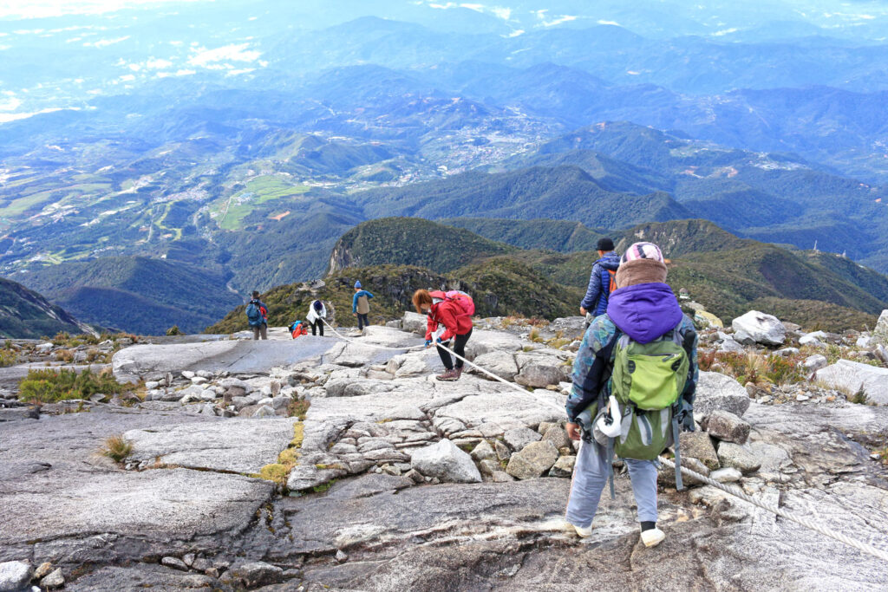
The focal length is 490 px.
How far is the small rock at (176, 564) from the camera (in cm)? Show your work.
Endpoints: (160, 559), (188, 566)
Real span ≈ 26.6 cm
Span in the image = sqrt((188 - 160)^2 + (566 - 559)^2) = 29 px
Depth = focal length * real span / span in the image = 490 * 26.6 / 29 = 449.4 cm
